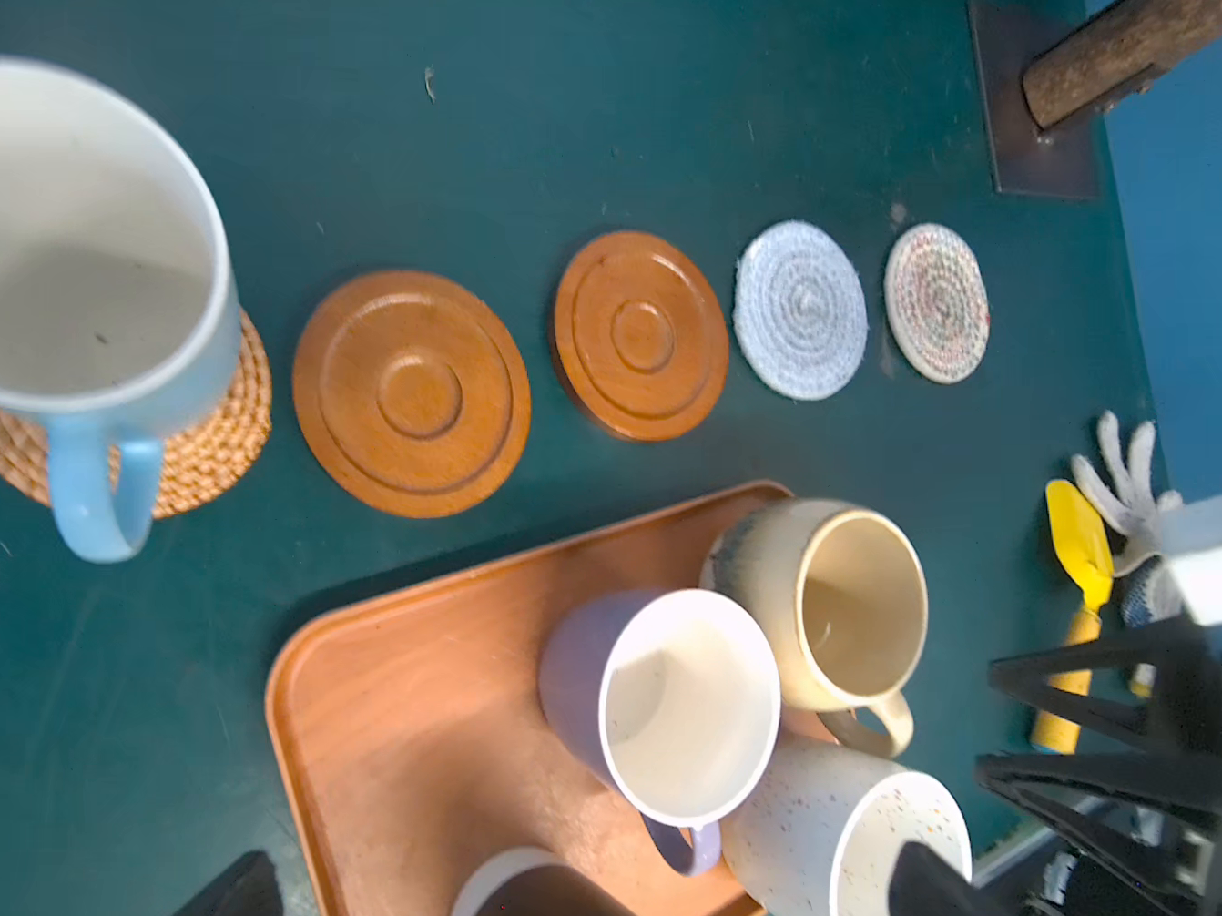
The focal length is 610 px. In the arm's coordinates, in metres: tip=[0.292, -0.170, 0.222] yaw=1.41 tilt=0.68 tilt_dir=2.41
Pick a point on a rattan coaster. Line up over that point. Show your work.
Rattan coaster: at (213, 452)
Where the gripper would land: (407, 643)
Offset right in the picture ≈ -0.082 m
Offset up in the picture ≈ 0.078 m
Picture right, in the arm's axes = (cos(yaw), sin(yaw)) = (cos(1.41), sin(1.41)) = (0.160, 0.987)
Picture up, in the arm's axes = (-sin(yaw), cos(yaw)) = (-0.987, 0.160)
Move = offset right × picture right + offset up × picture up = -0.082 × (0.160, 0.987) + 0.078 × (-0.987, 0.160) = (-0.090, -0.068) m
Target = tip + move = (0.292, -0.170) + (-0.090, -0.068) = (0.202, -0.238) m
Distance to move = √((-0.090)² + (-0.068)²) = 0.113 m
Already lined up (within 0.02 m)? 0.113 ≥ 0.02, so no
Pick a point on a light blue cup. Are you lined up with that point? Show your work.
Light blue cup: at (13, 213)
Where the gripper would land: (407, 643)
Offset right in the picture ≈ -0.124 m
Offset up in the picture ≈ 0.132 m
Picture right, in the arm's axes = (cos(yaw), sin(yaw)) = (cos(1.41), sin(1.41)) = (0.160, 0.987)
Picture up, in the arm's axes = (-sin(yaw), cos(yaw)) = (-0.987, 0.160)
Move = offset right × picture right + offset up × picture up = -0.124 × (0.160, 0.987) + 0.132 × (-0.987, 0.160) = (-0.150, -0.101) m
Target = tip + move = (0.292, -0.170) + (-0.150, -0.101) = (0.142, -0.271) m
Distance to move = √((-0.150)² + (-0.101)²) = 0.181 m
Lined up (within 0.02 m)? 0.181 ≥ 0.02, so no
